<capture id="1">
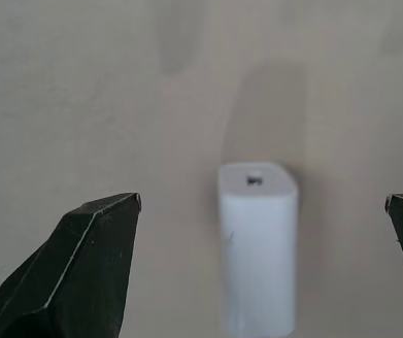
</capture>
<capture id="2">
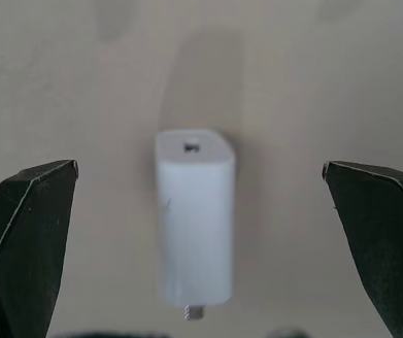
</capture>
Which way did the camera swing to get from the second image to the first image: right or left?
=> Left
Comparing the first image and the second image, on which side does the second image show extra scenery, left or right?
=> Right
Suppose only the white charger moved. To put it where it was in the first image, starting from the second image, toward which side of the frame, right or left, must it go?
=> Right
